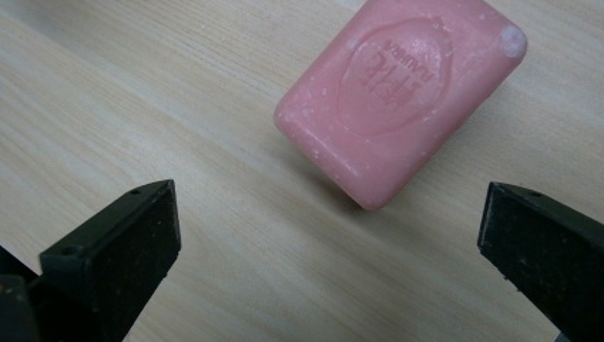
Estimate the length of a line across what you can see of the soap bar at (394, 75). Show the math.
Physical size ≈ 4.9 cm
Edge pixels: (345, 29), (453, 130)
Size in the image = √((453 - 345)² + (130 - 29)²) = 148 px
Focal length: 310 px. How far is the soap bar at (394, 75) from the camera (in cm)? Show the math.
Distance = focal length × physical size / size in the image = 310 × 4.9 / 148 = 10.3 cm
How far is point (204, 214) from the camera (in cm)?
14.5
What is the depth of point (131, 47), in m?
0.152
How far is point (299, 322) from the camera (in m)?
0.137
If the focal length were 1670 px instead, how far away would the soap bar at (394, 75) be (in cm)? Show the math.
Distance = focal length × physical size / size in the image = 1670 × 4.9 / 148 = 55.3 cm
